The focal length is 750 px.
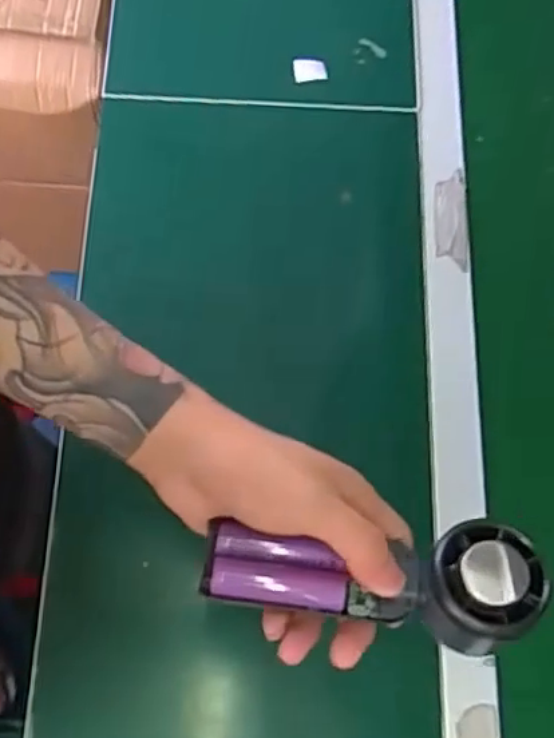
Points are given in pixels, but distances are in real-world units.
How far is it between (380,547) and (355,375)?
595mm

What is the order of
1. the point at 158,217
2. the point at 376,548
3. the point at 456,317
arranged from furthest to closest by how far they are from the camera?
the point at 158,217 > the point at 456,317 > the point at 376,548

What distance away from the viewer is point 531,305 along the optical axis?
0.678 meters

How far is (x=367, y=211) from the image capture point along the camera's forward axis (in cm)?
81.2

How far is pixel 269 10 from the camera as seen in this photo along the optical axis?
1047mm

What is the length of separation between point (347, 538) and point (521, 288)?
410 millimetres

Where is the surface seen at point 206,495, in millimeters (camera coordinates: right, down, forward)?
(-35, 62, 367)

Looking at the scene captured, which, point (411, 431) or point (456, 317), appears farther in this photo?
point (411, 431)

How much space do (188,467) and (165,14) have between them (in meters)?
0.912

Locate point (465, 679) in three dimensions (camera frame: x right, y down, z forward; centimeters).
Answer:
(13.6, 22.7, 55.6)

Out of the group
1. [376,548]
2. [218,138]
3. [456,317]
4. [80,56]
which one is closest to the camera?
[376,548]

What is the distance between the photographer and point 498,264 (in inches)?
27.46

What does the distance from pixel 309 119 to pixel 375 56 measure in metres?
0.091

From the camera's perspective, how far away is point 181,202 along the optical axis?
0.820 m

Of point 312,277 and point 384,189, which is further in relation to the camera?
point 312,277

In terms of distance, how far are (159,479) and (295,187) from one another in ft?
1.615

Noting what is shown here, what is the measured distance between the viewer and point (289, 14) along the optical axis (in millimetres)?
1048

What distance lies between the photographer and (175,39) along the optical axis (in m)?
1.096

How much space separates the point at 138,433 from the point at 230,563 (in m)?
0.079

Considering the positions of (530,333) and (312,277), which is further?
(312,277)

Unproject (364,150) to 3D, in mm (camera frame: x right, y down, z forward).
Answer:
(86, -218, 749)

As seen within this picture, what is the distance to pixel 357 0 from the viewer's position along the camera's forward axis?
1.018 metres

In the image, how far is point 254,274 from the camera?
0.878 meters
